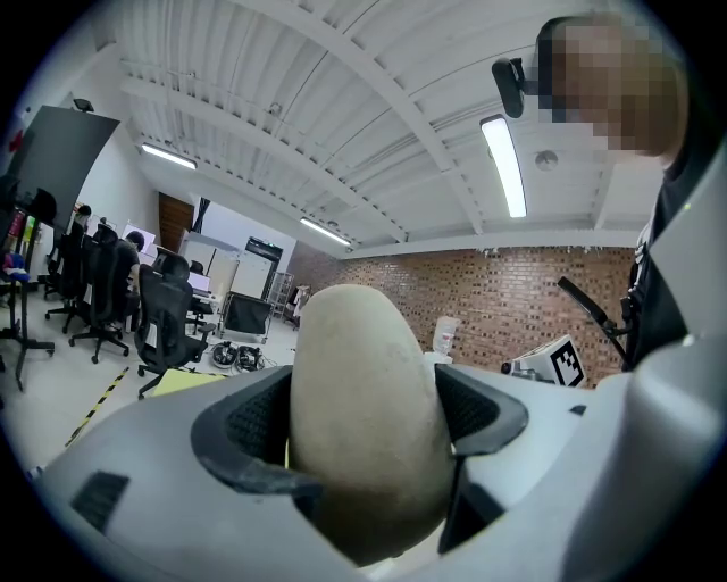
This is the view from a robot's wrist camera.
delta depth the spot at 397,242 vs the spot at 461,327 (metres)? 1.50
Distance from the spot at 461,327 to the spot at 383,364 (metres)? 2.51
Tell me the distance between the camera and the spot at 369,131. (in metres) 1.44
